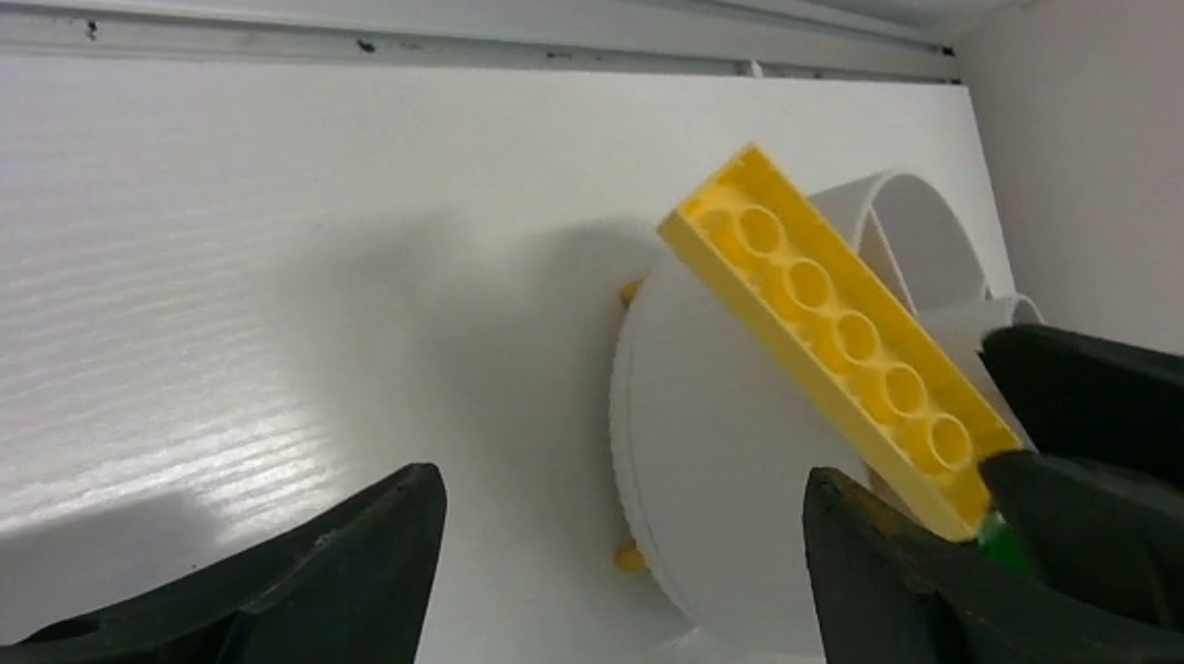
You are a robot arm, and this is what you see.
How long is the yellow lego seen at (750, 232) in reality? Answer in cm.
~9 centimetres.
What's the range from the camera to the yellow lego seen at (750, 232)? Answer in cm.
~18 centimetres.
